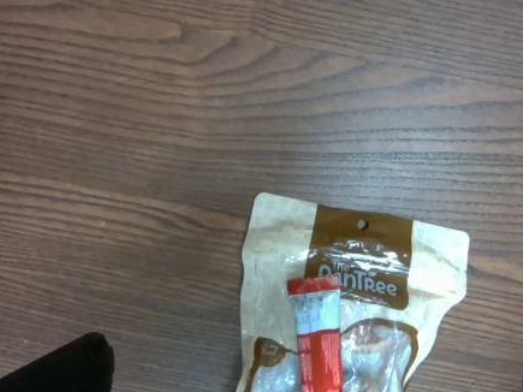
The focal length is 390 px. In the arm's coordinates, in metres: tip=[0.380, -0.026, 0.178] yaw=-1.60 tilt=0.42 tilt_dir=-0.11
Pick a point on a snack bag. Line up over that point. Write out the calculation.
Snack bag: at (393, 257)
Going straight down, the gripper lands at: (303, 260)
Error right in the image ≈ 0.061 m
Error up in the image ≈ 0.001 m
Image right, in the arm's axes = (cos(yaw), sin(yaw)) = (cos(-1.60), sin(-1.60)) = (-0.029, -1.000)
Image up, in the arm's axes = (-sin(yaw), cos(yaw)) = (1.000, -0.029)
Move = error right * image right + error up * image up = 0.061 * (-0.029, -1.000) + 0.001 * (1.000, -0.029) = (-0.001, -0.061) m
Goal = tip + move = (0.380, -0.026) + (-0.001, -0.061) = (0.379, -0.087) m
Distance to move = sqrt((-0.001)^2 + (-0.061)^2) = 0.061 m
Lined up before the move (within 0.02 m)? 0.061 >= 0.02, so no
